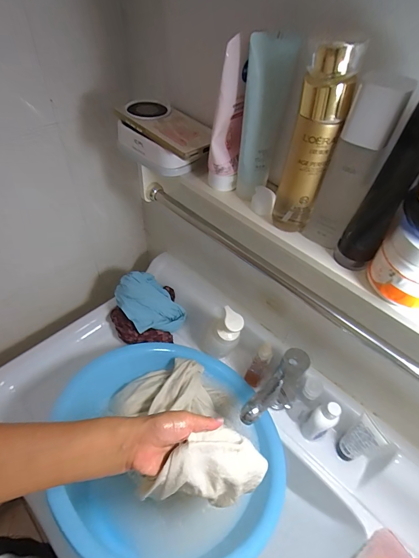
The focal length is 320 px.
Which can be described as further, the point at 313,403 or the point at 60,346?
the point at 60,346

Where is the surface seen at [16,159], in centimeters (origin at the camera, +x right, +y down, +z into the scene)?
(-35.2, -21.8, 57.6)

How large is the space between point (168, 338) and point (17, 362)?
0.970ft

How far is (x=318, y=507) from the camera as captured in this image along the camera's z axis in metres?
0.59

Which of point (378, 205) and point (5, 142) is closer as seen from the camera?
point (378, 205)

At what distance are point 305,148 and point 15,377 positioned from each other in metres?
0.63

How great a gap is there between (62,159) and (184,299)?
378mm

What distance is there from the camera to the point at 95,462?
0.34 metres

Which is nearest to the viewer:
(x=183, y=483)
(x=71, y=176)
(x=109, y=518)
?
(x=183, y=483)

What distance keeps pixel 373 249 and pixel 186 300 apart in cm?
48.4

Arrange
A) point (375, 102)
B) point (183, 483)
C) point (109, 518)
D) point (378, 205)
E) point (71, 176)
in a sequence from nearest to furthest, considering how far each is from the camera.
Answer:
point (375, 102) → point (378, 205) → point (183, 483) → point (109, 518) → point (71, 176)

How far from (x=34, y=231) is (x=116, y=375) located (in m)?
0.38

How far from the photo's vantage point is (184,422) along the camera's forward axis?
37.8 centimetres

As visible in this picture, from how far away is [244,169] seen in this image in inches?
15.38

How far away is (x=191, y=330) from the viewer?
744 mm

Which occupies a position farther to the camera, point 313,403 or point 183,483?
point 313,403

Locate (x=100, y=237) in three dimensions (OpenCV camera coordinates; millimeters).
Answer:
(-272, -103, 787)

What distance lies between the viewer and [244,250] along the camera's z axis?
0.46m

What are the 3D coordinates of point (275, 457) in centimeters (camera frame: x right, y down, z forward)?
(11.2, 30.5, 54.1)

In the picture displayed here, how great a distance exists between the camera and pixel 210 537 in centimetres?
47.8

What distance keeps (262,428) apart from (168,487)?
0.840 ft

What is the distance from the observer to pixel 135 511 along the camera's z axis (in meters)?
0.50

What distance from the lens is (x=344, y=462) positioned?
1.865 ft
